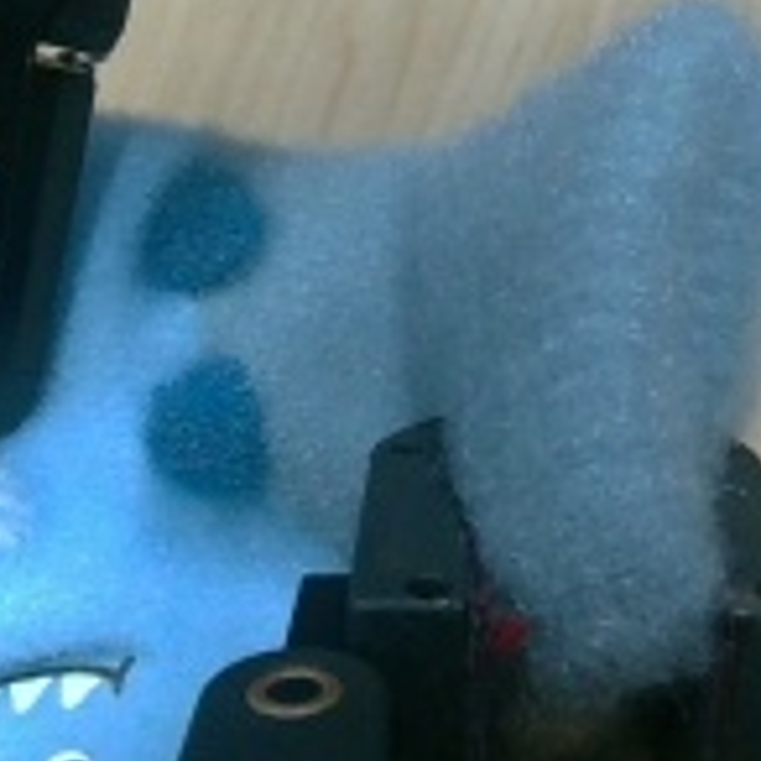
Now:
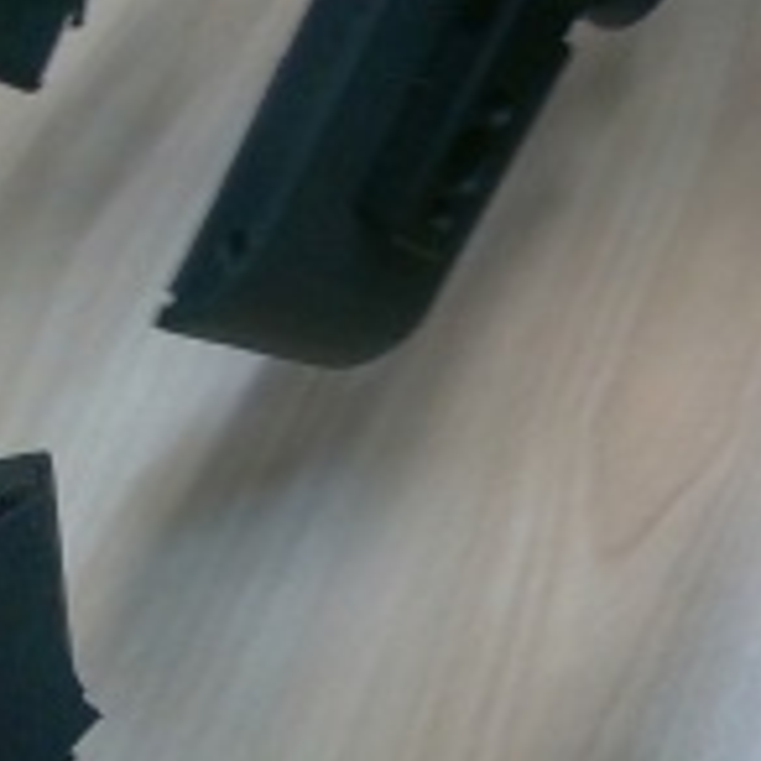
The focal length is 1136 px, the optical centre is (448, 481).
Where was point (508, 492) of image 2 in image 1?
hidden
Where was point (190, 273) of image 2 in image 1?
moved
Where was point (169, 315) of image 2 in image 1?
moved
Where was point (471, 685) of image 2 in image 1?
out of view
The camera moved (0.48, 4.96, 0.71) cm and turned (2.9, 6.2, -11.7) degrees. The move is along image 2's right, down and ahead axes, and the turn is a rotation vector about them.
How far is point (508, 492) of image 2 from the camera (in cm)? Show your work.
Same point in image 1: hidden, so can't triangulate
Depth by eye: about 19.1 cm
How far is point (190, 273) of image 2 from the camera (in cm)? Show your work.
Same point in image 1: it moved, so can't triangulate
Depth by eye: about 10.2 cm
